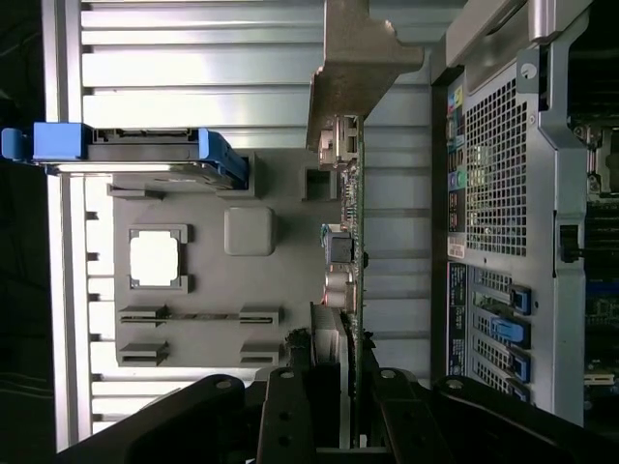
the point at 416,398 depth (from camera) = 9.5 cm
which nearer the point at 343,333 vs the point at 407,348 = the point at 343,333
the point at 320,210 range from camera = 36.2 cm
the point at 486,247 distance from viewpoint = 27.7 cm
the point at 343,333 → the point at 481,337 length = 24.7 cm
